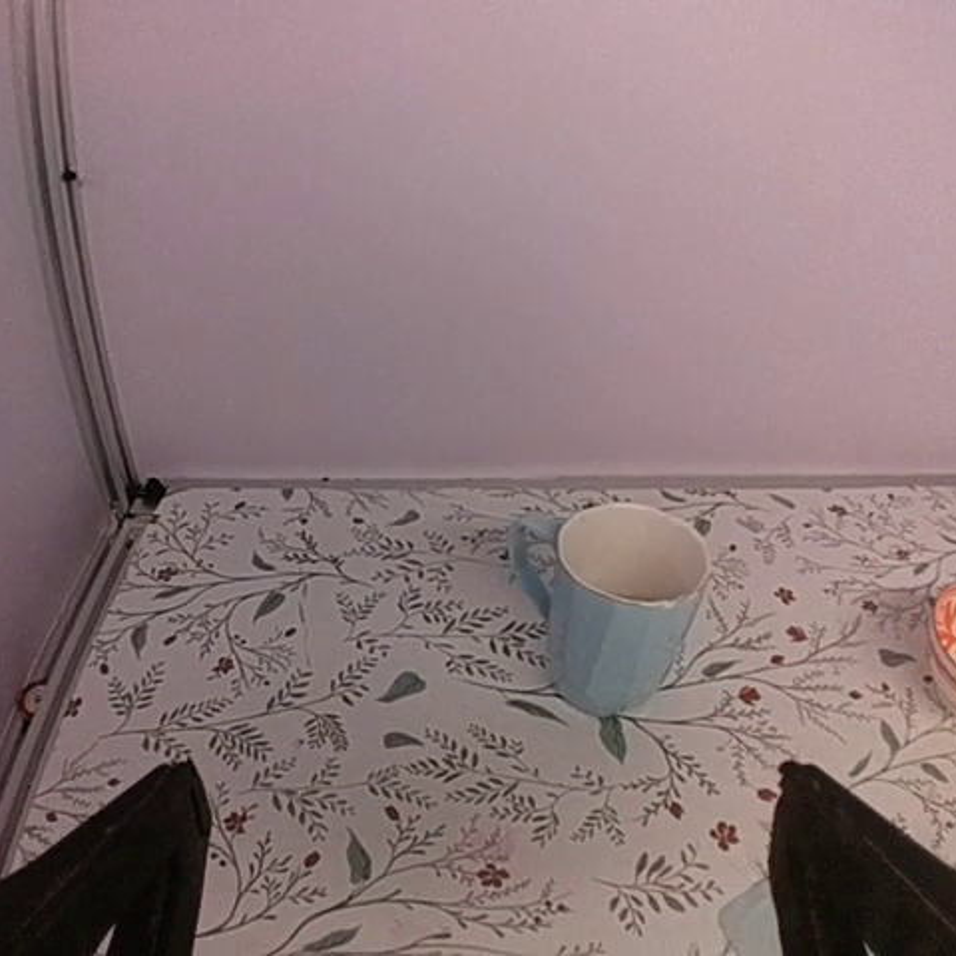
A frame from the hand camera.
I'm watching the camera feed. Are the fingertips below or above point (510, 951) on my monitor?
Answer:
above
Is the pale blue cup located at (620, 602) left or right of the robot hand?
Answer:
right
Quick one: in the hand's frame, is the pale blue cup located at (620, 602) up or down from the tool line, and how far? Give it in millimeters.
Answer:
down by 107 millimeters
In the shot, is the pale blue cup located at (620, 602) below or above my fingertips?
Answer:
above
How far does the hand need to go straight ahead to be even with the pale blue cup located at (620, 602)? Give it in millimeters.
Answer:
about 196 millimeters
